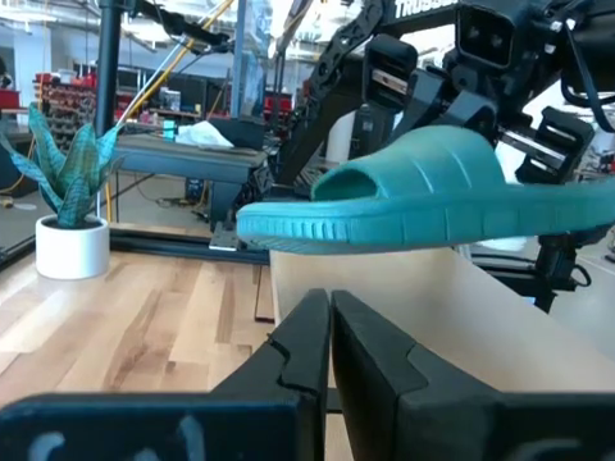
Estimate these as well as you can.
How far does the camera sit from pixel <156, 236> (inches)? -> 25.1in
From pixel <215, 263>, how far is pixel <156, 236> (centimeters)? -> 14.0cm
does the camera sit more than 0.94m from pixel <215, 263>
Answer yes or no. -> No
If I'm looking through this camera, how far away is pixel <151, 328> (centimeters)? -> 39.6cm
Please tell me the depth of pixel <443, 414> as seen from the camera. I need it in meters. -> 0.045m
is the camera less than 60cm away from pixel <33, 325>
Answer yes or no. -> Yes
